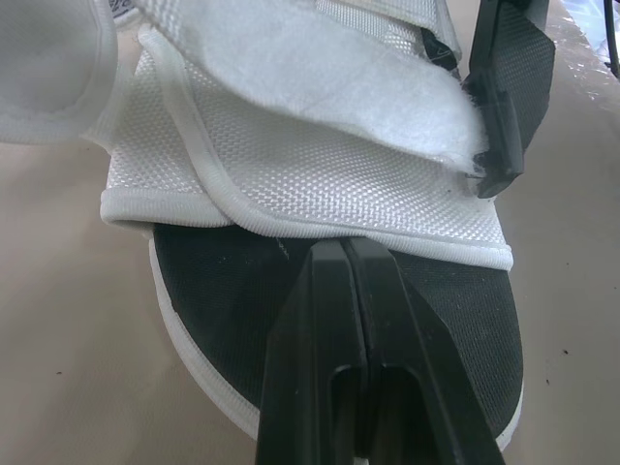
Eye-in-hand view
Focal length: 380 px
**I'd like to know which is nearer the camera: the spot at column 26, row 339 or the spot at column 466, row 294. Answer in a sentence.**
The spot at column 26, row 339 is closest.

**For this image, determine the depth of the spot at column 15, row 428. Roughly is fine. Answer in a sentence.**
I'd say 0.07 m.

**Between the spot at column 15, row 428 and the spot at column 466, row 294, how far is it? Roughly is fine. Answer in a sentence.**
The distance is about 0.10 m.

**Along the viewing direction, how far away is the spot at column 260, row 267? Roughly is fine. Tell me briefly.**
0.09 m from the camera.

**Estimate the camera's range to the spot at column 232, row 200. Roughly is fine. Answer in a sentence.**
It's roughly 0.09 m from the lens.

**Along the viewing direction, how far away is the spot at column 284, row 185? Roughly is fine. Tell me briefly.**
Around 0.09 m.

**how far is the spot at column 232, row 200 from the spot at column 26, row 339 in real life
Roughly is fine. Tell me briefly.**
Roughly 0.05 m in a straight line.

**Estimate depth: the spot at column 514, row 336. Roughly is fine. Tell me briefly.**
Around 0.10 m.

